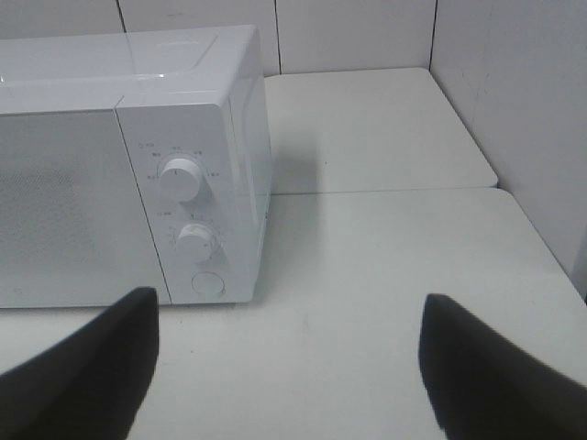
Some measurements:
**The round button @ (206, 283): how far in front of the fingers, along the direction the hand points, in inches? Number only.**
13.1

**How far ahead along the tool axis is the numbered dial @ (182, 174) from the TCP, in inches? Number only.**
11.2

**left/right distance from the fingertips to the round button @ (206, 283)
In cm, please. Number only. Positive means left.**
8.7

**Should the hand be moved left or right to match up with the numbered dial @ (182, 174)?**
left

